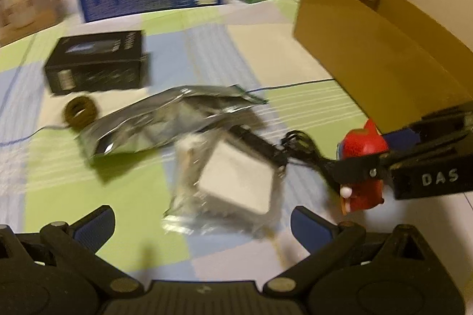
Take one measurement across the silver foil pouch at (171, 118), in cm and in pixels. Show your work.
Physical span ≈ 4.6 cm
Edges: (161, 92), (179, 136)
Apparent span = √((179 - 161)² + (136 - 92)²) = 48 px
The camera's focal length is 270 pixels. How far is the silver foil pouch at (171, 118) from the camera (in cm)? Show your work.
Distance from the camera = focal length × physical span / apparent span = 270 × 4.6 / 48 = 25.9 cm
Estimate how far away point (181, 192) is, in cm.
22.6
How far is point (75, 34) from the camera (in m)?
0.413
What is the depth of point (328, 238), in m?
0.097
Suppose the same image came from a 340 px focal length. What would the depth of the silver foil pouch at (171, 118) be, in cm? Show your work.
Distance from the camera = focal length × physical span / apparent span = 340 × 4.6 / 48 = 32.6 cm
